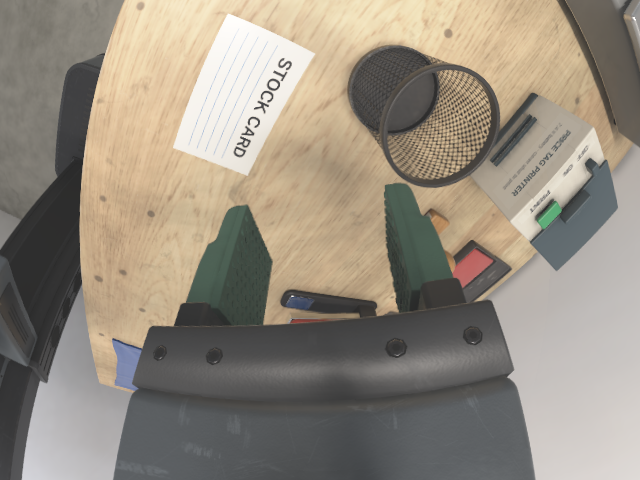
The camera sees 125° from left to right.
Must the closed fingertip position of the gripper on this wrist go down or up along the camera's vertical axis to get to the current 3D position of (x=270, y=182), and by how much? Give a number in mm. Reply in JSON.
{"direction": "up", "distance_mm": 50}

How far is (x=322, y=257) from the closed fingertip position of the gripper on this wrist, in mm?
227

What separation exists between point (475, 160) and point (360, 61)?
4.58 inches

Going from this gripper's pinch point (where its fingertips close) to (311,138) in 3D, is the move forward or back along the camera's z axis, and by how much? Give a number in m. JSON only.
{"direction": "forward", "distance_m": 0.120}

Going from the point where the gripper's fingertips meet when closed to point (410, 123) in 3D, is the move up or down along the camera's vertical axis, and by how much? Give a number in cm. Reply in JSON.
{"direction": "up", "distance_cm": 10.1}

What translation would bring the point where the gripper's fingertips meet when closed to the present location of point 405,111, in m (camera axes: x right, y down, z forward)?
(0.076, -0.109, 0.107)

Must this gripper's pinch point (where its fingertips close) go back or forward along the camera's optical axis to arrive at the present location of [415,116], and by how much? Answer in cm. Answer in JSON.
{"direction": "forward", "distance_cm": 11.1}

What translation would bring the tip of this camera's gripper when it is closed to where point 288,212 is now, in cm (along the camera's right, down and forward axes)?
(-3.4, -2.3, 17.3)

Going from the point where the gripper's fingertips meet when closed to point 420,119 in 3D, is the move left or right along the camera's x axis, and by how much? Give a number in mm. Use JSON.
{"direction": "right", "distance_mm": 91}

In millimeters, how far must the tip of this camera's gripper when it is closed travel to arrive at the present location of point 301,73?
150

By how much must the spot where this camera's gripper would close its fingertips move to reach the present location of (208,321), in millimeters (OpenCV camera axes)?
(-35, 31, -48)

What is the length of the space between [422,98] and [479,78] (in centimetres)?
10.5

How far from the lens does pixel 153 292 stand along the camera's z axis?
365 millimetres

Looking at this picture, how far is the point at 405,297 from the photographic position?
0.284 ft

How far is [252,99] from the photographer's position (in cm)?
21.8

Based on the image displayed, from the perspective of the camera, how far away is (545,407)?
1.030ft

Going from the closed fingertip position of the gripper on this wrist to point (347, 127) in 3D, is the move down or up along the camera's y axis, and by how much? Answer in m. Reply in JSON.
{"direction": "up", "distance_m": 0.094}

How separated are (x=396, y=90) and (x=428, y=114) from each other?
0.384 feet

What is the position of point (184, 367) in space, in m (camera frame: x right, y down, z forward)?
(-0.034, 0.032, 0.064)

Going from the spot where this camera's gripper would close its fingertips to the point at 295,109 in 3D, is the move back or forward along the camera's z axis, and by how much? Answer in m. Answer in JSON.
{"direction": "forward", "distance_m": 0.099}
